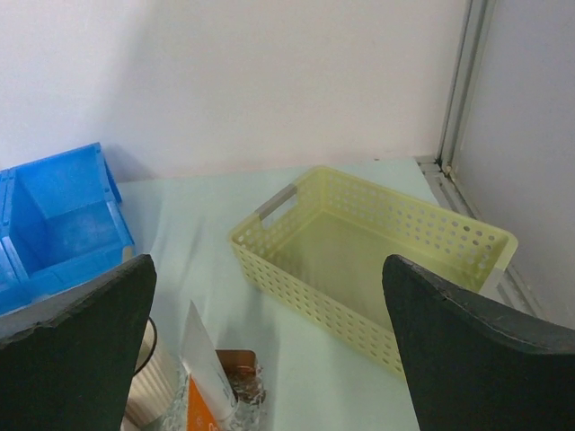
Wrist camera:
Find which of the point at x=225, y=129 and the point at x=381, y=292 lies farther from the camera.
point at x=225, y=129
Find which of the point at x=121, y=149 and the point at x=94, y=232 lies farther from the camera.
point at x=121, y=149
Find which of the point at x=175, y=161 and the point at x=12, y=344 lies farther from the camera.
point at x=175, y=161
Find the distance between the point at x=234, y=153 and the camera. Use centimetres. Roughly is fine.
78
